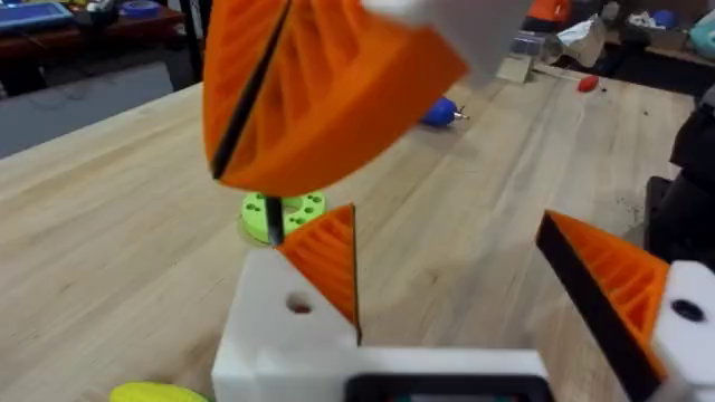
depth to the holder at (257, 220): 16.1 in
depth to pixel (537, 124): 25.8 in
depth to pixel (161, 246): 15.8 in
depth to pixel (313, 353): 3.8 in
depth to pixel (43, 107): 52.0 in
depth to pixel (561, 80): 32.1 in
